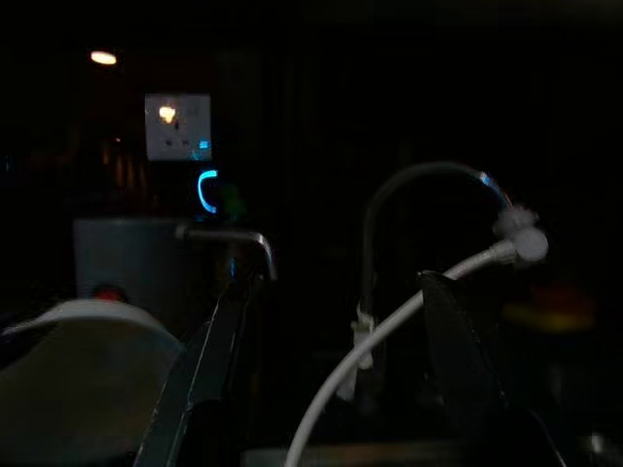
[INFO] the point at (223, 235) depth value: 36 centimetres
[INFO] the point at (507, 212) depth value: 40 centimetres
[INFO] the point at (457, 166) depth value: 42 centimetres
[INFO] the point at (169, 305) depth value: 38 centimetres
